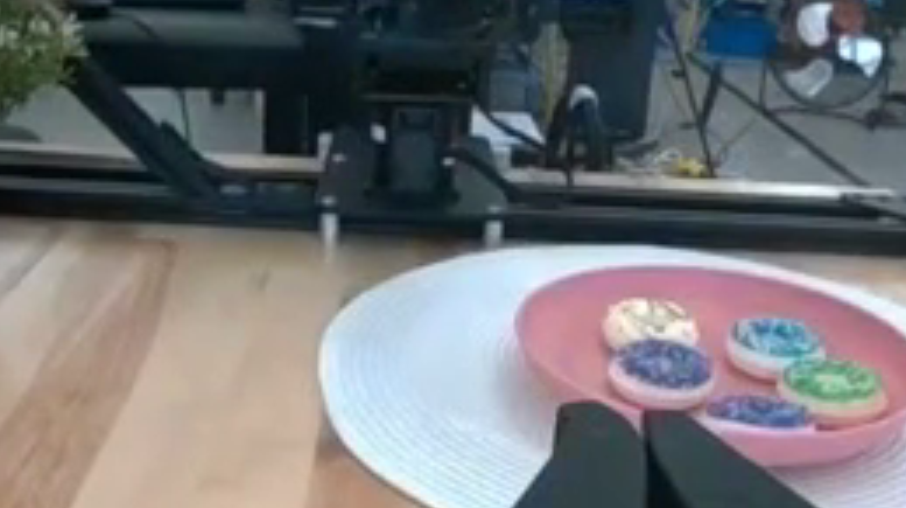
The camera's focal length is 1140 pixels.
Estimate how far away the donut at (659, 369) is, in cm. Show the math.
True size ≈ 4.9 cm
Opposite edges: (610, 374), (711, 374)
Size in pixels = 711 - 610 = 101 px
Depth = focal length × true size / size in pixels = 1140 × 4.9 / 101 = 55.3 cm
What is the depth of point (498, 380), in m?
0.553
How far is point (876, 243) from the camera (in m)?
0.803
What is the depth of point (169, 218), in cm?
73.6
